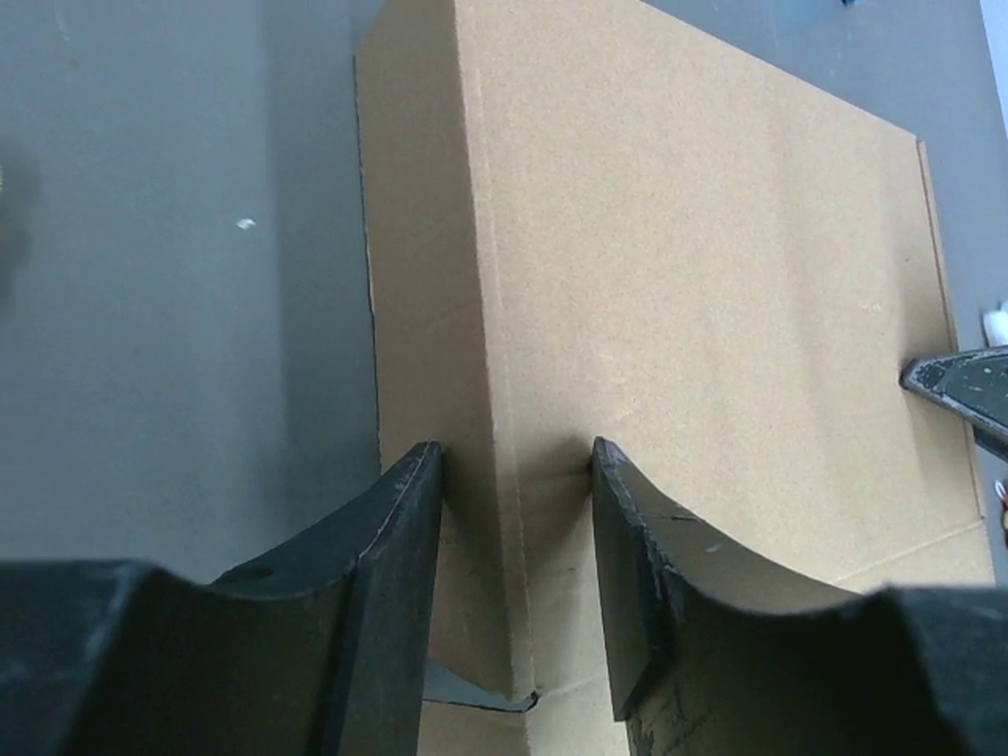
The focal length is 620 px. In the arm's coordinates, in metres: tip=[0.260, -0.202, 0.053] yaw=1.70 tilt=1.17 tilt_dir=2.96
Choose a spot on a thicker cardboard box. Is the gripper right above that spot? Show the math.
Thicker cardboard box: at (646, 243)
Where the gripper would land: (515, 458)
Error right in the image ≈ 0.033 m
Error up in the image ≈ 0.058 m
Image right, in the arm's axes = (cos(yaw), sin(yaw)) = (cos(1.70), sin(1.70)) = (-0.129, 0.992)
Image up, in the arm's axes = (-sin(yaw), cos(yaw)) = (-0.992, -0.129)
Move = error right * image right + error up * image up = 0.033 * (-0.129, 0.992) + 0.058 * (-0.992, -0.129) = (-0.062, 0.025) m
Target = tip + move = (0.260, -0.202) + (-0.062, 0.025) = (0.198, -0.177) m
Distance to move = sqrt((-0.062)^2 + 0.025^2) = 0.067 m
Lined up (within 0.02 m)? 0.067 >= 0.02, so no
